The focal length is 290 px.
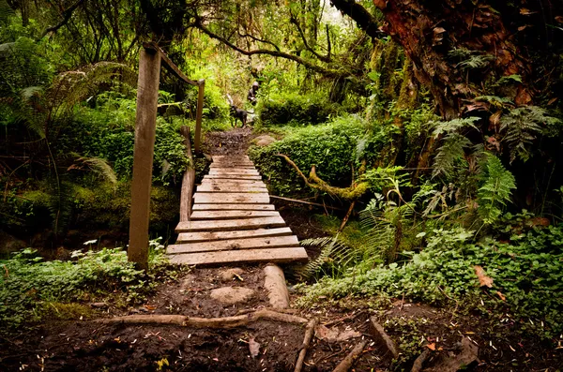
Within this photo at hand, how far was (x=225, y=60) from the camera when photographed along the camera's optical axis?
12586 millimetres

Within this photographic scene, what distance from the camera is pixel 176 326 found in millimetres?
2010

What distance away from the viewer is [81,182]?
5867 millimetres

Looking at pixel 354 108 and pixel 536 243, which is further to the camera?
pixel 354 108

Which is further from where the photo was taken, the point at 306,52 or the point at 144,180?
the point at 306,52

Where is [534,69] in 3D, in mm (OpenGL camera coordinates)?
(2355, 1084, -2674)

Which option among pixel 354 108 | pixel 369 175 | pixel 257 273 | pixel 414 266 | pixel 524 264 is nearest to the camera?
pixel 524 264

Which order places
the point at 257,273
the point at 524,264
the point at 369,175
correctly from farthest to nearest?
the point at 369,175 > the point at 257,273 > the point at 524,264

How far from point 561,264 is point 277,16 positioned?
34.2 feet

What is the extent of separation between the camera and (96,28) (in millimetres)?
8094

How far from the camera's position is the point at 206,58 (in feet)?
40.5

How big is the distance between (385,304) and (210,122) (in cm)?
1068

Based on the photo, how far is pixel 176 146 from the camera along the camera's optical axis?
6461 mm

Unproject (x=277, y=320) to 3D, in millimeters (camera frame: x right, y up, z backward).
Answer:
(-31, -1001, -2127)

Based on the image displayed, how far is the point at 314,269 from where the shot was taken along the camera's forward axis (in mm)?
3666

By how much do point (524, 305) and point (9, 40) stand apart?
6.80 m

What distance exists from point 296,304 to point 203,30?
9.58m

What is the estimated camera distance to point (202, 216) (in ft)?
14.5

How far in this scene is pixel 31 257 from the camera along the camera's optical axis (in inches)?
191

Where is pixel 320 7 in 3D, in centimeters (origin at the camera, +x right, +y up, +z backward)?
(125, 573, -923)

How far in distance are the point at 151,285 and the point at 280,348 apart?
150 centimetres

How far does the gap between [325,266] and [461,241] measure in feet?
6.93
